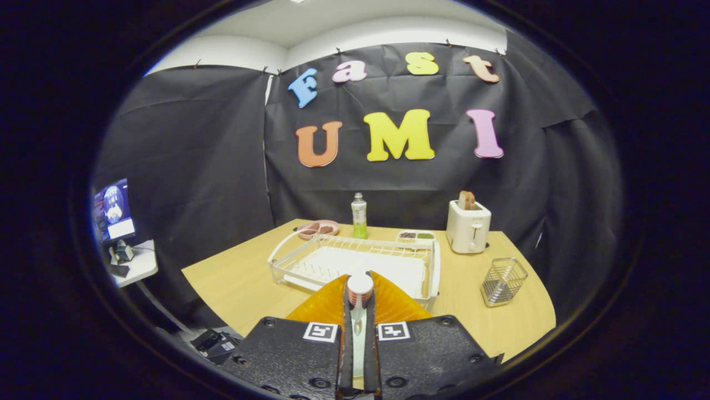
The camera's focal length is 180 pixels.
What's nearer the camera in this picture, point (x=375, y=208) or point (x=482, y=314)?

point (x=482, y=314)

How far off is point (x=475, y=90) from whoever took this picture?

It's roughly 623 millimetres from the lens.

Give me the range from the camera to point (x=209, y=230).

It's 691 millimetres away.

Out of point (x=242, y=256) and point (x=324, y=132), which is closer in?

Should be point (x=242, y=256).

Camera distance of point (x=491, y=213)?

About 751 millimetres.

